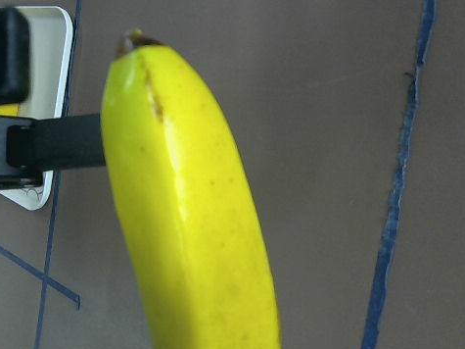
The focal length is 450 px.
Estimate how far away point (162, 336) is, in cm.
13.1
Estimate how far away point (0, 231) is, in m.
0.67
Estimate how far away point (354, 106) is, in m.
0.34
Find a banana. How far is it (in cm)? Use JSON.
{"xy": [179, 184], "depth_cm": 12.7}
